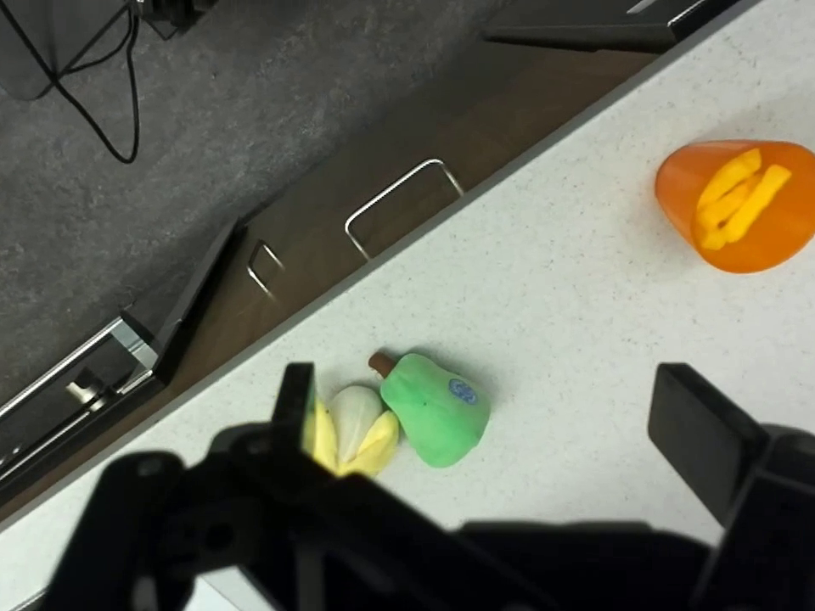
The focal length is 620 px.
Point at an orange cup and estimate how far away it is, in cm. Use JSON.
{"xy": [787, 225], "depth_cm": 37.1}
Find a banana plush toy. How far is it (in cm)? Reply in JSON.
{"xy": [355, 418], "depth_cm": 46.5}
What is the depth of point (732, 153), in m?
0.35
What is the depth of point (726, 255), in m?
0.38
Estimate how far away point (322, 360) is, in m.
0.49
